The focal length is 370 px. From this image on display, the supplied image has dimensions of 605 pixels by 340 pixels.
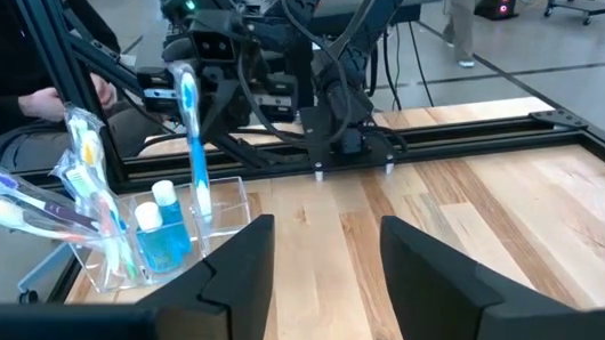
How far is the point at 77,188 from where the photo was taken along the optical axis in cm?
29.4

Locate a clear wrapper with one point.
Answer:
(193, 142)

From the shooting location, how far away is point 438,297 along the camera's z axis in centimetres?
7.2

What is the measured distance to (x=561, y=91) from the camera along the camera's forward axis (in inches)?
108.62

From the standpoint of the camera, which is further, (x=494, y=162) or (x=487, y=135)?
(x=487, y=135)

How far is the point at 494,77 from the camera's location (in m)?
3.072

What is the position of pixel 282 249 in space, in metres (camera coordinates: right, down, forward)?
(-0.024, 0.095, 0.445)

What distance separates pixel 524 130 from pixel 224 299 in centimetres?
67.9

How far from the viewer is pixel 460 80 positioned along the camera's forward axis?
3.069 m

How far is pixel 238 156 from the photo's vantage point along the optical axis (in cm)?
54.8

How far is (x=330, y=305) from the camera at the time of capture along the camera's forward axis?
1.239 feet

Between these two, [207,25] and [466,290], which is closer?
[466,290]

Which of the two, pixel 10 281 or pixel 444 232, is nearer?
pixel 444 232

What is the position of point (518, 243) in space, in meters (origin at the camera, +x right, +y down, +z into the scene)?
(0.247, 0.084, 0.430)

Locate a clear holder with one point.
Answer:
(226, 193)

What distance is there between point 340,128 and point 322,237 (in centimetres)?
16.6

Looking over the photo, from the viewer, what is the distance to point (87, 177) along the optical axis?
0.293m

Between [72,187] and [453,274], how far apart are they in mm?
307

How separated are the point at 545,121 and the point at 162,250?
0.614 metres
